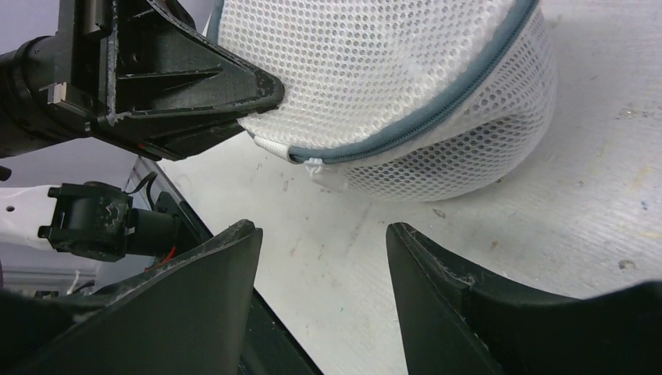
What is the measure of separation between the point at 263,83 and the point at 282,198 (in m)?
0.205

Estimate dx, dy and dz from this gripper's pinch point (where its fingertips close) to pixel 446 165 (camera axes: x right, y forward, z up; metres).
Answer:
(0.066, 0.031, 0.030)

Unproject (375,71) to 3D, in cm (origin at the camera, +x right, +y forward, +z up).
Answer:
(2.0, 14.6, 5.0)

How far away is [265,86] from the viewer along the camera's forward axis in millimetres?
165

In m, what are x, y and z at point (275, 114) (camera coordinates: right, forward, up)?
(-0.025, 0.164, 0.035)

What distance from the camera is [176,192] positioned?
54.3cm

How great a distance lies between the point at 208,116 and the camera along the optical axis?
168mm

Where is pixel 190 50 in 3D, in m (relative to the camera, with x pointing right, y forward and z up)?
(-0.073, 0.177, 0.072)

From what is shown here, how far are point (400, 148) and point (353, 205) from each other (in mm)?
159

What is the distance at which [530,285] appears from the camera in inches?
7.56

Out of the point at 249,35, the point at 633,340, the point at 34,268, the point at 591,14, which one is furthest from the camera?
the point at 34,268

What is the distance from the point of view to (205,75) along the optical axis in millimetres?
171

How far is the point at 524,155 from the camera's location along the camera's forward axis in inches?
7.66

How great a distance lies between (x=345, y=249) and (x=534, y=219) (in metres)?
0.143

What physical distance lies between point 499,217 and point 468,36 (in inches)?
5.10

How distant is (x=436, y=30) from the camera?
13.1cm

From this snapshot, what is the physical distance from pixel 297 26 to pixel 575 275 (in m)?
0.196

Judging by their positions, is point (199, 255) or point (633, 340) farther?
point (199, 255)

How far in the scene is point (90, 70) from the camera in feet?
0.552

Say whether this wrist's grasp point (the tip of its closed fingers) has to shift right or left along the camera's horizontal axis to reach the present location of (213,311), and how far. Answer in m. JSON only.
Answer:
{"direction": "left", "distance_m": 0.029}

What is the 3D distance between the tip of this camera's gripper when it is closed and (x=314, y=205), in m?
0.177

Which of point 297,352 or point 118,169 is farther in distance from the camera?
point 118,169

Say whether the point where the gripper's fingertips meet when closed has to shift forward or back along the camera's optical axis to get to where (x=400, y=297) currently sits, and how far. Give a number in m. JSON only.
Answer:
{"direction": "back", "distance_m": 0.024}

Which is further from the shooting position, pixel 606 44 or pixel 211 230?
pixel 211 230

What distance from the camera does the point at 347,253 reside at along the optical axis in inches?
11.23

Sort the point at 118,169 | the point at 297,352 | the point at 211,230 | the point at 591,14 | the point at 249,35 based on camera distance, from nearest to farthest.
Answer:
the point at 249,35 < the point at 591,14 < the point at 297,352 < the point at 211,230 < the point at 118,169

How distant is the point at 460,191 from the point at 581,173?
0.066 meters
